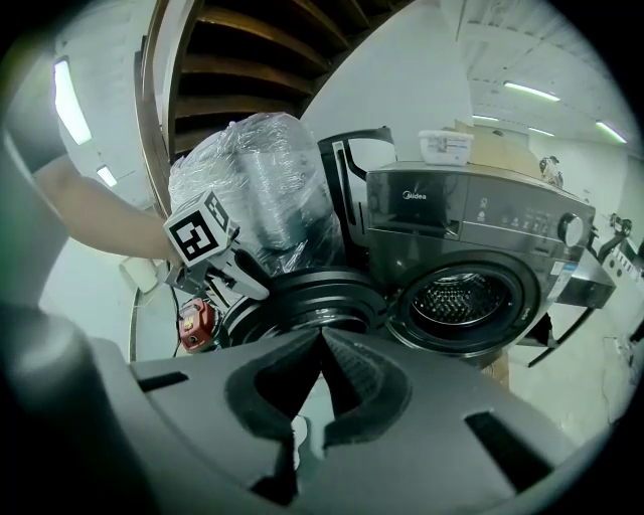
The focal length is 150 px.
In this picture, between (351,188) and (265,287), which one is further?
(351,188)

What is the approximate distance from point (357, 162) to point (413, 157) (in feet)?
2.147

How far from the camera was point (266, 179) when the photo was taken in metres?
0.370

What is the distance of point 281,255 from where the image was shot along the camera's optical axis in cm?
48.5

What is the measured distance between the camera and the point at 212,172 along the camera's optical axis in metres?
0.329

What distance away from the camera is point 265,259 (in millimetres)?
479

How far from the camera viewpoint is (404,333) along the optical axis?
0.489 m

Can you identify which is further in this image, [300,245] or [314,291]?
[300,245]

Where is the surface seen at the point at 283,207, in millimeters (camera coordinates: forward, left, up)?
(429, 112, 141)

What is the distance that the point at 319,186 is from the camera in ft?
1.881

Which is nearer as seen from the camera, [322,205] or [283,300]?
[283,300]

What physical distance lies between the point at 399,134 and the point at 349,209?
0.848m

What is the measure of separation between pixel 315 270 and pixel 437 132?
49.9 cm

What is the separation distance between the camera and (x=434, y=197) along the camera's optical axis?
9.57 inches

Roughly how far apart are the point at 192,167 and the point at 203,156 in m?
0.068

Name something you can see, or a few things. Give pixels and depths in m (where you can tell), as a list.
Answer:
- white box (447, 147): 0.299 m
- dark front-loading washing machine (473, 221)

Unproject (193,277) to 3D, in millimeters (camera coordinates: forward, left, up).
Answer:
(181, 185, -31)

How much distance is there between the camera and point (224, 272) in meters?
0.197
